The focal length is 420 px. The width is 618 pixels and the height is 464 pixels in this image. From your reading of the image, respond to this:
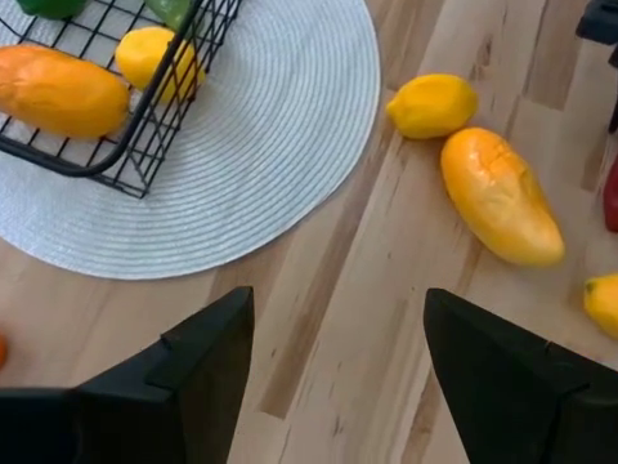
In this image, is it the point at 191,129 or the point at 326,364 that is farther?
the point at 191,129

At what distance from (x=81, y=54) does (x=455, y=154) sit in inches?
12.26

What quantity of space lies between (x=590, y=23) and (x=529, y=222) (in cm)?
14.4

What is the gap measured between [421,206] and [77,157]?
27.3cm

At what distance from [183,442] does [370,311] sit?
0.865ft

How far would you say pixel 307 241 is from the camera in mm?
323

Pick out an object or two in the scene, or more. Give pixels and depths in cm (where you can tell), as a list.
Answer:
- orange mango (45, 89): 28.3 cm
- lemon (148, 57)

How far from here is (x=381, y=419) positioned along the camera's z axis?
0.30m

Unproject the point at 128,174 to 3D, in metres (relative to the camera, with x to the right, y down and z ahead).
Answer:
(-0.141, -0.045, 0.325)

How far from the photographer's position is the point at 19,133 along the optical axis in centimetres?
32.9

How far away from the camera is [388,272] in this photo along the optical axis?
0.32m

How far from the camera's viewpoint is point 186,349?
0.07 meters

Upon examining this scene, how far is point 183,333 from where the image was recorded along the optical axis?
0.08 m

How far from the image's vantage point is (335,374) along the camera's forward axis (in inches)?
11.89

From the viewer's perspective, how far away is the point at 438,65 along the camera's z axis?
1.194 feet

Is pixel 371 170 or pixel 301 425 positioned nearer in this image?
pixel 301 425

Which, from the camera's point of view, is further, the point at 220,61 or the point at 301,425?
the point at 220,61

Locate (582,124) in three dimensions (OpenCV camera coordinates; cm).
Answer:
(23.7, -9.3, 35.9)
